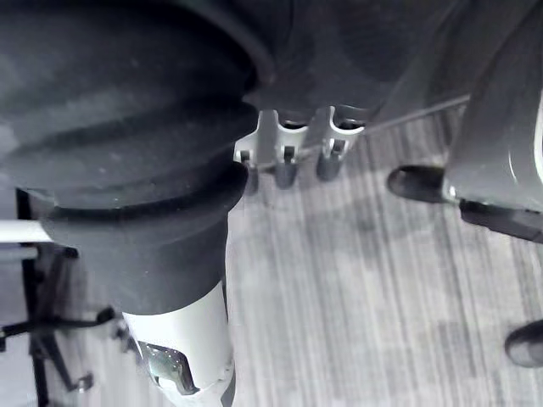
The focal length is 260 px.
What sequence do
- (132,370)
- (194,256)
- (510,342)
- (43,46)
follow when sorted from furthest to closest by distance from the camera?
(132,370)
(510,342)
(194,256)
(43,46)

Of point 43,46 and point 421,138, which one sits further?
point 421,138

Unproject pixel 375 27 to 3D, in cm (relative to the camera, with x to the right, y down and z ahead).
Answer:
(3.7, -6.3, 8.6)

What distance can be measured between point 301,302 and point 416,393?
0.292 meters

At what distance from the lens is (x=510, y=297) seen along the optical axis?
0.472 meters

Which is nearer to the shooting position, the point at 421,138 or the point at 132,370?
the point at 421,138

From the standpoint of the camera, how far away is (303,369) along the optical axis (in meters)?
0.645

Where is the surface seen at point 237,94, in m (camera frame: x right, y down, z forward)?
(-0.006, -0.026, 0.055)

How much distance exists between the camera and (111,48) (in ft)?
0.127

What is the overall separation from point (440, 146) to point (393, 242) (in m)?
0.222

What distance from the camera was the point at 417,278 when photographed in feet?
1.773

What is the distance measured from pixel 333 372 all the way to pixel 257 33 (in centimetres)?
71.4

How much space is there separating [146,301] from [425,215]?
0.598 m

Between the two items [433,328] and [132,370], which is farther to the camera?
[132,370]

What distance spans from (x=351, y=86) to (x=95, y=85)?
0.083 m

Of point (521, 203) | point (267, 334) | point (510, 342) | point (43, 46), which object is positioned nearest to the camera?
point (43, 46)

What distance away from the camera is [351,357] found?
0.593 meters

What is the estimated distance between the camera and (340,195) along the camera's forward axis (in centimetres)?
62.0

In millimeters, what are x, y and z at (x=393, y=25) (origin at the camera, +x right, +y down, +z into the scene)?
(43, -63, 86)

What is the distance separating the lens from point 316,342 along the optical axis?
632mm

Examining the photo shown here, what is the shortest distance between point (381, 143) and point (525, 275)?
0.365 meters

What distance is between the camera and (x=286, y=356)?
668mm

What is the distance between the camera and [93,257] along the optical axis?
0.204ft
